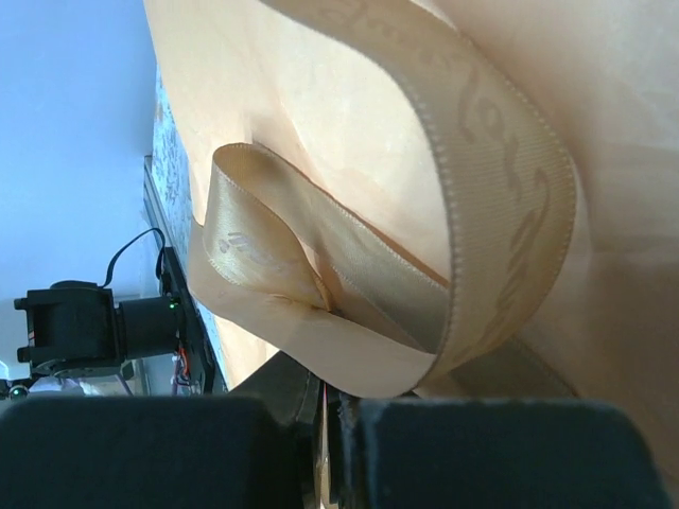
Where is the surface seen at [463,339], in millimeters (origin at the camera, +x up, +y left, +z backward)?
(-16, -23, -84)

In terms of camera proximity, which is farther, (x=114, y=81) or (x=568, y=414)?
(x=114, y=81)

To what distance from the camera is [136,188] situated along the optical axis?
2.309 ft

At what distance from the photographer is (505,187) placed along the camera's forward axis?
3.10 inches

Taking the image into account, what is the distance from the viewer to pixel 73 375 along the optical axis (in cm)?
41.2

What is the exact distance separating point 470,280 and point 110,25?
63.6 centimetres

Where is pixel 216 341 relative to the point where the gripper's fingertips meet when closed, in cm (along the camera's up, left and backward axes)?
(-5.8, 10.6, -25.9)

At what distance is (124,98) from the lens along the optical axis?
61.6cm

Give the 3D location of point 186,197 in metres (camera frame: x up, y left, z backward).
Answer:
(0.059, 0.159, -0.472)

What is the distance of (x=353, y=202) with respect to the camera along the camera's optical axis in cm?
12.3

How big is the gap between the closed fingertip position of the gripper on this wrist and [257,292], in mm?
24

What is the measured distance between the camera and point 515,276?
8.5 centimetres

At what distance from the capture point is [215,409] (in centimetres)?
3.3

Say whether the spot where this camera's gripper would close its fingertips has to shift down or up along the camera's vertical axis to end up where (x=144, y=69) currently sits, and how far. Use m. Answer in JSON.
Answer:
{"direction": "up", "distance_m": 0.267}

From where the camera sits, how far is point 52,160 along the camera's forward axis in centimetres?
62.1

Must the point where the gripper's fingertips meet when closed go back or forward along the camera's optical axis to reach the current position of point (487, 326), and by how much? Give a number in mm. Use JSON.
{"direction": "back", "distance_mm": 62}

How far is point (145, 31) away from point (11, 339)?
0.411m

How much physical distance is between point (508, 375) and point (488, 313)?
21 mm

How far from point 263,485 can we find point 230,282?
0.108 meters

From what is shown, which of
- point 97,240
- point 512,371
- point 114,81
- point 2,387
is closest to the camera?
point 512,371

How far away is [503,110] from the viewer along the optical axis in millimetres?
81

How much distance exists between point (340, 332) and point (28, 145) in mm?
655

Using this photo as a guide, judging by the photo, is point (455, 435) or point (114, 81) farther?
point (114, 81)

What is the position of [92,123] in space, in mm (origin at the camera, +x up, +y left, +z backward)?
(179, 338, -617)

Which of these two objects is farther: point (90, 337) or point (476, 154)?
point (90, 337)

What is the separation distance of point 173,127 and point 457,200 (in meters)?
0.490

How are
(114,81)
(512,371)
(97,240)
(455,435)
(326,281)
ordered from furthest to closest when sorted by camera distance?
(97,240)
(114,81)
(326,281)
(512,371)
(455,435)
